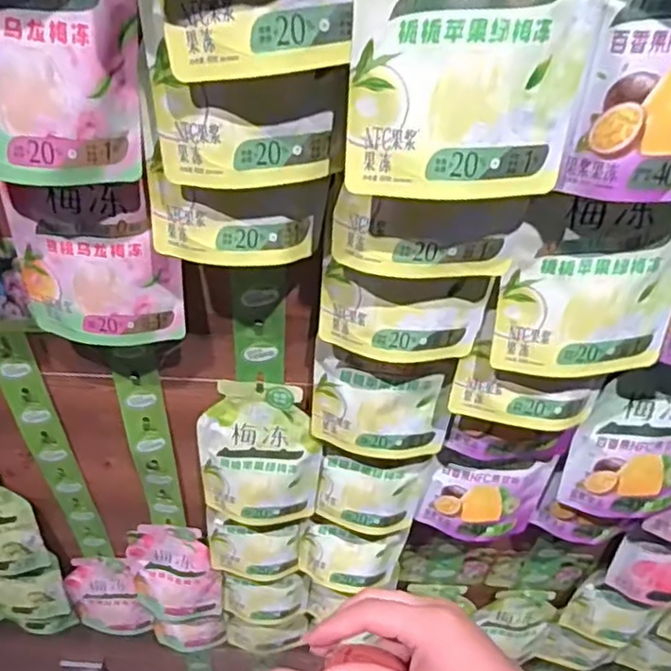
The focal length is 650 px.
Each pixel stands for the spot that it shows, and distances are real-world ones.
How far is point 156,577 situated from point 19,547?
0.189m

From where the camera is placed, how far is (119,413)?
0.654m

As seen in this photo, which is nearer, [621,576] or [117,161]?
[117,161]

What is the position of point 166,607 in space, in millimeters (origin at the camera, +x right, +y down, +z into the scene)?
(-246, 397, 881)

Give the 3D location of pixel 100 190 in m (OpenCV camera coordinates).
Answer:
(-0.171, -0.103, 0.468)

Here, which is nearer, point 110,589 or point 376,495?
point 376,495

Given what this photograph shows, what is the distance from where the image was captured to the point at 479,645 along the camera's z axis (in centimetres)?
37.1

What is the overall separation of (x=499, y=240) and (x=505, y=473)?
0.299m

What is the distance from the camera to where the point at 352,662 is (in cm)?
39.3

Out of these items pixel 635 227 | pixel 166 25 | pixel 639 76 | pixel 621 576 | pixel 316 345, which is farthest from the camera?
pixel 621 576

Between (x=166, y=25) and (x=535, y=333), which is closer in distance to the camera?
(x=166, y=25)

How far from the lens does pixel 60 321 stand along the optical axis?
0.529 m

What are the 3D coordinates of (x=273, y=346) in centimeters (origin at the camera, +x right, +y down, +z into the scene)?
(-5.9, 1.2, 59.2)

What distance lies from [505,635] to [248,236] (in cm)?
78.0

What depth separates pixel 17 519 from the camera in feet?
2.529

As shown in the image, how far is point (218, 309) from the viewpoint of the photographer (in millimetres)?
554

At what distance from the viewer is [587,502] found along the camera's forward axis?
661 mm

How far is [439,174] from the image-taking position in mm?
401

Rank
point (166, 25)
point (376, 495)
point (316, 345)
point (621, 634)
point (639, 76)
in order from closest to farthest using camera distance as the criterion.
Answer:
point (166, 25), point (639, 76), point (316, 345), point (376, 495), point (621, 634)

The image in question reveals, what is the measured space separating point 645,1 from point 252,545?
0.638 meters

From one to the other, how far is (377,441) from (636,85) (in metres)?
0.345

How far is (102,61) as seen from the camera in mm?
392

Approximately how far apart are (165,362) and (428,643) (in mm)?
352
